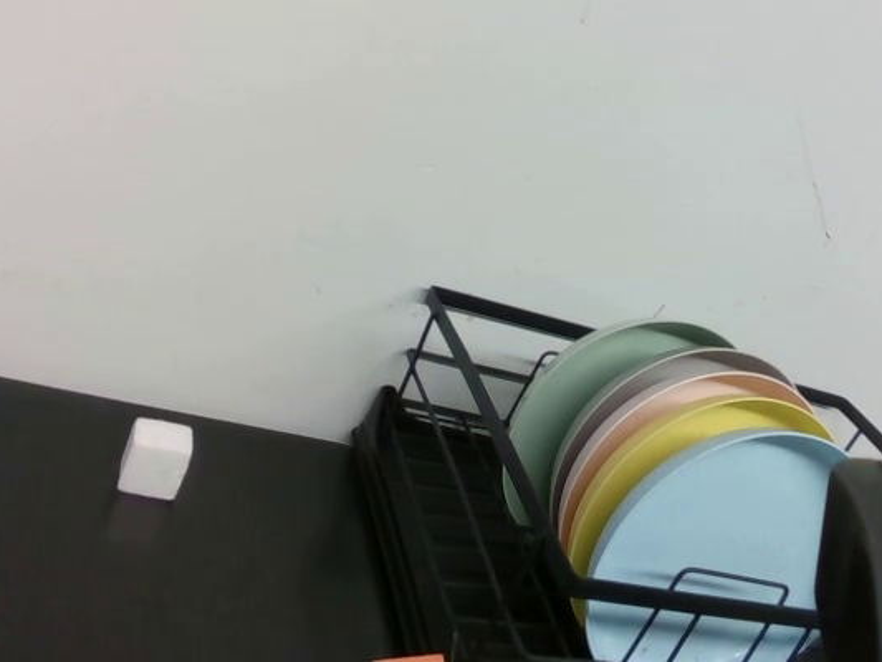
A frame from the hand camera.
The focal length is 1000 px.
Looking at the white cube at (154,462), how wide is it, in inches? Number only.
1.4
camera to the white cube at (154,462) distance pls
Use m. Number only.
0.598
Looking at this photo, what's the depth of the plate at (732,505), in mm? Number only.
614
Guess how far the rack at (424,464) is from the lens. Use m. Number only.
0.750
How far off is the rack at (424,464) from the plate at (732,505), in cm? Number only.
24.3
